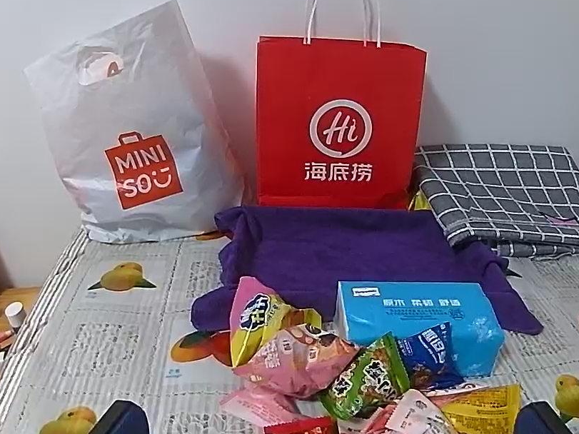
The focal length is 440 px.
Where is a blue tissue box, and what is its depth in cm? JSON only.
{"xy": [369, 310], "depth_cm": 40.5}
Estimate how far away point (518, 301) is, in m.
0.480
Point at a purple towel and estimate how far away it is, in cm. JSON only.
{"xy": [298, 252], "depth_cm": 58.1}
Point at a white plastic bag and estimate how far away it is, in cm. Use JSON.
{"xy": [139, 145], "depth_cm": 50.5}
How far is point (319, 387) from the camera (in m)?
0.361
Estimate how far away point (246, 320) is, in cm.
39.2
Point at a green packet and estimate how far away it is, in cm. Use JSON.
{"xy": [373, 381], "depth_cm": 36.0}
